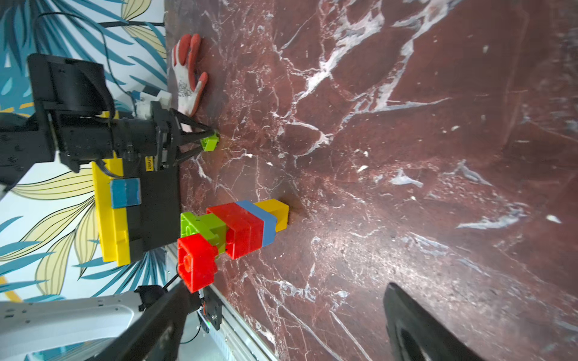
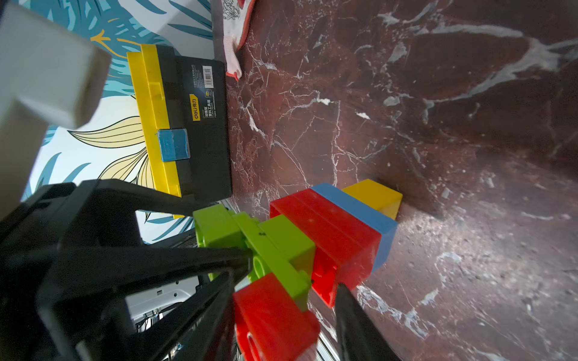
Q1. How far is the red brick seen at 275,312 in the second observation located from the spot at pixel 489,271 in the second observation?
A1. 143 mm.

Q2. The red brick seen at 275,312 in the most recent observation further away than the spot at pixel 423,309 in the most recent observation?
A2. No.

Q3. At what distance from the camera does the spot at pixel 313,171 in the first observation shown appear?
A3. 253 mm.

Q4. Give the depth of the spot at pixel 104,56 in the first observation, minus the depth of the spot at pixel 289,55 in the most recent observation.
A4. 297 mm.

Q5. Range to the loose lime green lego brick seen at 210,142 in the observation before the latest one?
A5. 407 mm.

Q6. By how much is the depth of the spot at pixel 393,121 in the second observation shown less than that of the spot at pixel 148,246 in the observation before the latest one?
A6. 381 mm.

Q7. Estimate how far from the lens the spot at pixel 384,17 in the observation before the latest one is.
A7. 183 mm.

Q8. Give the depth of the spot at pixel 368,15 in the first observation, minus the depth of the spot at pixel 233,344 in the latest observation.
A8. 107 mm.

